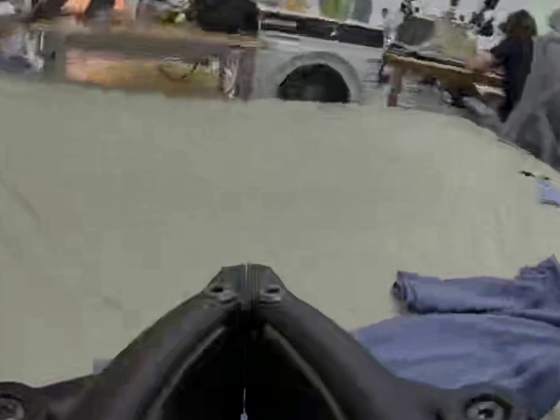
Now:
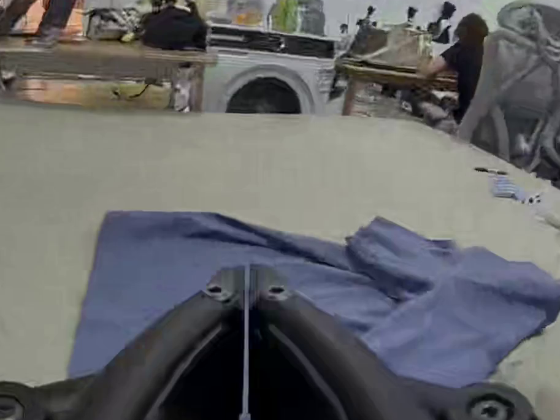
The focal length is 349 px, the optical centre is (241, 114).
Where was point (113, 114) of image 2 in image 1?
[161, 98]
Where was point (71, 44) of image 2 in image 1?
[119, 25]
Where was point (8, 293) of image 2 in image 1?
[82, 292]
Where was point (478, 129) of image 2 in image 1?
[522, 130]
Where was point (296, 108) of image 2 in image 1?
[344, 96]
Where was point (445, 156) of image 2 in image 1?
[491, 157]
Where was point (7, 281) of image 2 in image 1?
[79, 279]
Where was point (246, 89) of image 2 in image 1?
[295, 74]
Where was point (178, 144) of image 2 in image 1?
[235, 133]
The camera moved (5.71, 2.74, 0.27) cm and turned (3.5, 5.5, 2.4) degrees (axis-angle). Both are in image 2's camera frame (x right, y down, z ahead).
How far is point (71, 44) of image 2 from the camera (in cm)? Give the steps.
Same point in image 1: (119, 25)
Lens distortion: too large to triangulate
Depth by eye ≈ 116.1 cm
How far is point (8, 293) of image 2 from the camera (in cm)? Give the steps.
Same point in image 1: (82, 292)
Lens distortion: too large to triangulate
Depth by eye ≈ 29.0 cm
